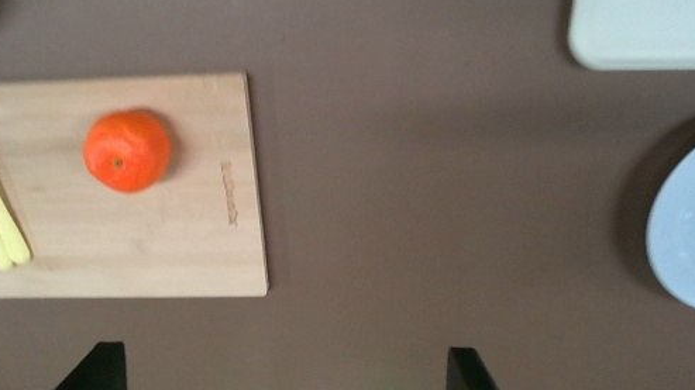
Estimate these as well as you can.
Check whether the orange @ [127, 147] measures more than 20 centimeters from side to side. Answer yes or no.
No.
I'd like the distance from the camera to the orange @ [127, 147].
About 46.5 centimeters.
